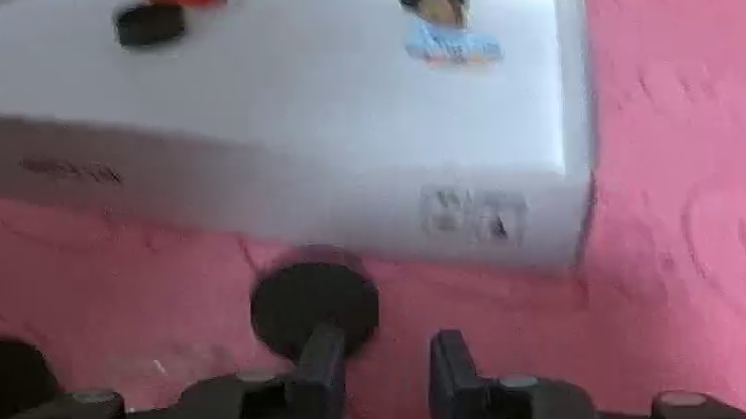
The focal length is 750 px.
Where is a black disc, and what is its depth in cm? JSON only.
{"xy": [301, 296], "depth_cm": 18.9}
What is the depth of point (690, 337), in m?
0.19
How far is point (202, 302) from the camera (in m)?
0.20
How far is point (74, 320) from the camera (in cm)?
18.9
